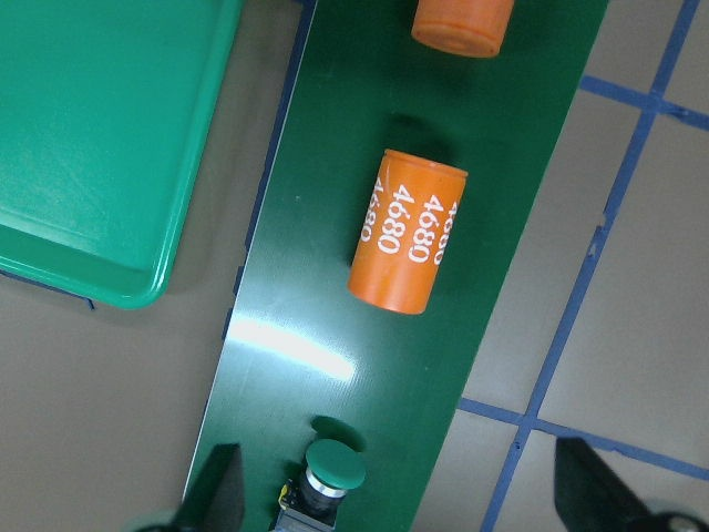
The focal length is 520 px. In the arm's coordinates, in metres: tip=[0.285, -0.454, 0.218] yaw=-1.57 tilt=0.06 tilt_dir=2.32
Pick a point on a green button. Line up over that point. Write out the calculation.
Green button: pixel (336, 464)
Where the gripper would land: (388, 321)
Error right in the image ≈ -0.034 m
Error up in the image ≈ -0.087 m
Image right, in the arm's axes = (cos(yaw), sin(yaw)) = (cos(-1.57), sin(-1.57)) = (0.001, -1.000)
Image up, in the arm's axes = (-sin(yaw), cos(yaw)) = (1.000, 0.001)
Move = error right × image right + error up × image up = -0.034 × (0.001, -1.000) + (-0.087) × (1.000, 0.001) = (-0.087, 0.034) m
Target = tip + move = (0.285, -0.454) + (-0.087, 0.034) = (0.198, -0.420) m
Distance to move = √((-0.087)² + 0.034²) = 0.093 m
Lined up already (within 0.02 m)? 0.093 ≥ 0.02, so no
